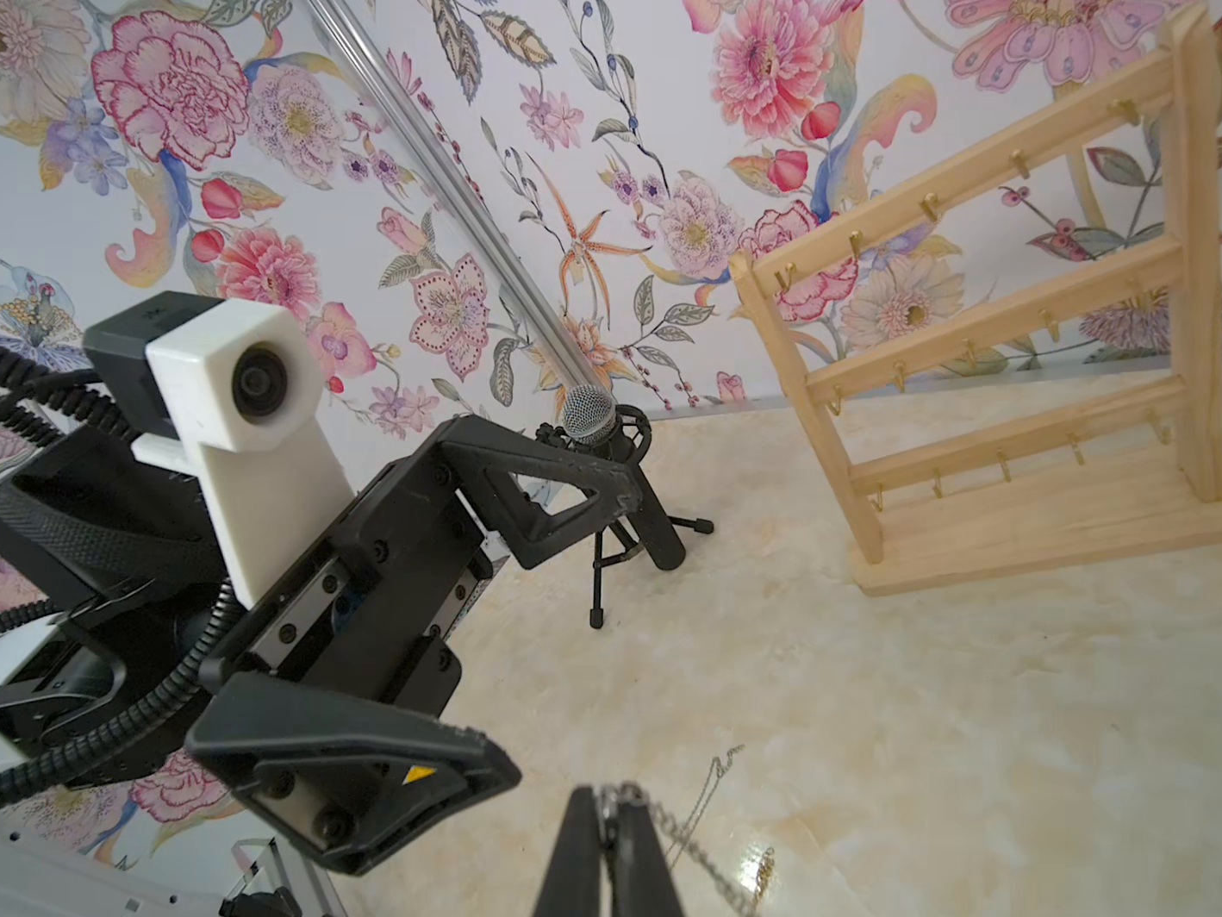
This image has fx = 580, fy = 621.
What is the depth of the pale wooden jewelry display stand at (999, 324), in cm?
36.6
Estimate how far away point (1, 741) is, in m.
0.22
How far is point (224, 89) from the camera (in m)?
0.69
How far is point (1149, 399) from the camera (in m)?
0.35
